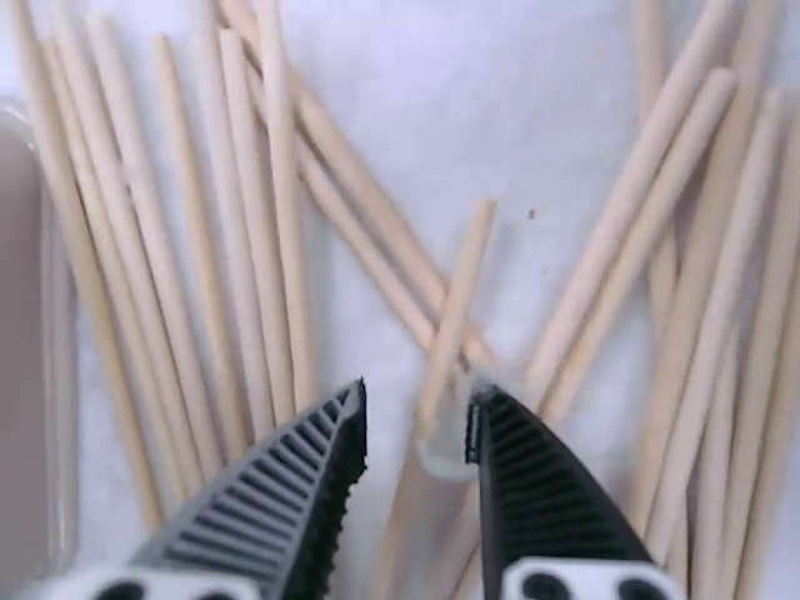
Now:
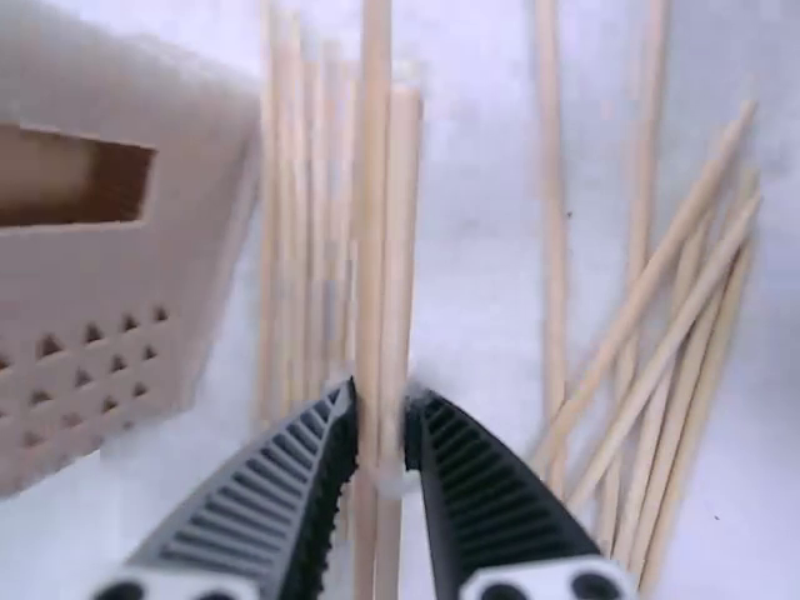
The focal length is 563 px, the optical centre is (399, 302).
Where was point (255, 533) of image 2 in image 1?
on the gripper
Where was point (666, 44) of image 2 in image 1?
out of view
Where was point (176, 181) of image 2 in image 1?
out of view
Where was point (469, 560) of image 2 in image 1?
on the gripper
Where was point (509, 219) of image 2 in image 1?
[443, 238]
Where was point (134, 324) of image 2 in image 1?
out of view
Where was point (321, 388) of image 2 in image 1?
hidden
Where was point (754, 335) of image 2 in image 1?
out of view
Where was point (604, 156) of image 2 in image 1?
[567, 116]
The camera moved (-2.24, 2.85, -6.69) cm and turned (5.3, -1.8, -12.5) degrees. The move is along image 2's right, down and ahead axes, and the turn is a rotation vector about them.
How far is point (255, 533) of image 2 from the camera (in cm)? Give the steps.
In image 1: it moves with the camera, so can't triangulate
Depth by eye: about 8.5 cm
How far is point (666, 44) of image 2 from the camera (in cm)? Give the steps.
In image 1: out of view, so can't triangulate
Depth by eye: about 17.3 cm
